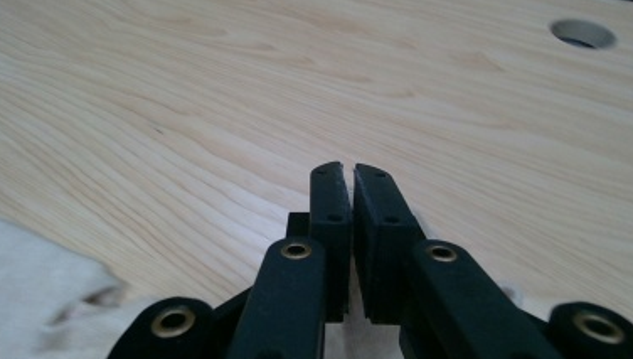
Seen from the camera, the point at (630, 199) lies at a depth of seven inches.
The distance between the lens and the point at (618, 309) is six inches.
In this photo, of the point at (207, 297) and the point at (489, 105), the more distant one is the point at (489, 105).
